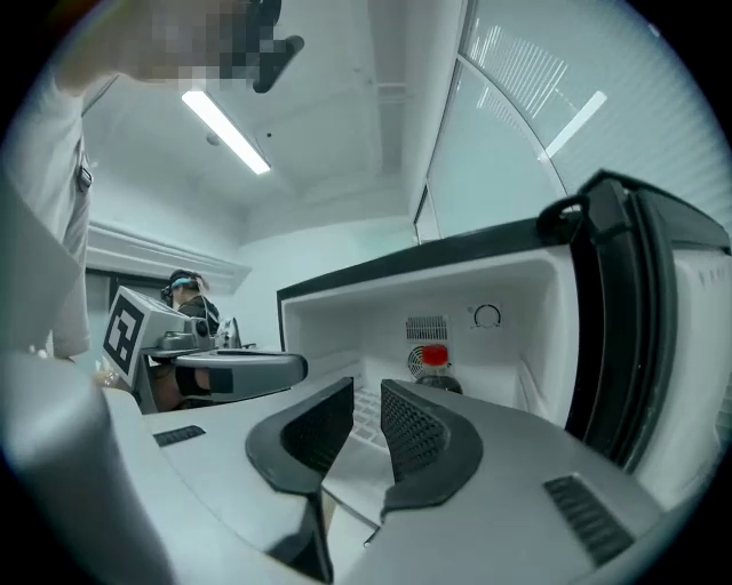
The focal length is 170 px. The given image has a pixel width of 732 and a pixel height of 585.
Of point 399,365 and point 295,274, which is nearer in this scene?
point 399,365

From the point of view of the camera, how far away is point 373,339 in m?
0.42

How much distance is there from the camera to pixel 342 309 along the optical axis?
395 mm

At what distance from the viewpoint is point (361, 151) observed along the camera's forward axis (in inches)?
75.94

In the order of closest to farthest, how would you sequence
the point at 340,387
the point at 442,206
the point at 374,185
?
1. the point at 340,387
2. the point at 442,206
3. the point at 374,185

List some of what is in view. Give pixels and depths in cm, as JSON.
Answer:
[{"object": "drink", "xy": [434, 359], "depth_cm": 17.7}]

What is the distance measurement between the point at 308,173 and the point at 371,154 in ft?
3.19

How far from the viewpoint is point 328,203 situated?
2320 millimetres

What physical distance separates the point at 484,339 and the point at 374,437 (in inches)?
10.09

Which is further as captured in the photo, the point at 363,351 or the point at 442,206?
the point at 442,206

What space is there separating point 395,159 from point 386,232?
109.6 centimetres

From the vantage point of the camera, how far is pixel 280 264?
234.1 centimetres

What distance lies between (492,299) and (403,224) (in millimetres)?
2111

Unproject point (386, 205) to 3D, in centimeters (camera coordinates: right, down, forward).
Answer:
(25.8, -118.9, 220.6)

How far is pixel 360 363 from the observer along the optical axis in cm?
42.9

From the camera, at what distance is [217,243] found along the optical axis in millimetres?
2097

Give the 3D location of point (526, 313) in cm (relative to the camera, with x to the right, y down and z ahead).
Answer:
(22.5, 3.1, 19.2)

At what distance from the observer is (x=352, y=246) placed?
221.1 cm
